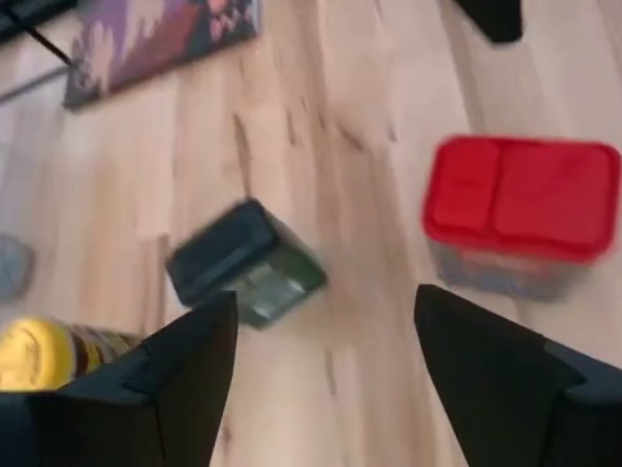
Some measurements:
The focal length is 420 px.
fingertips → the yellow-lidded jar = 14.4 cm
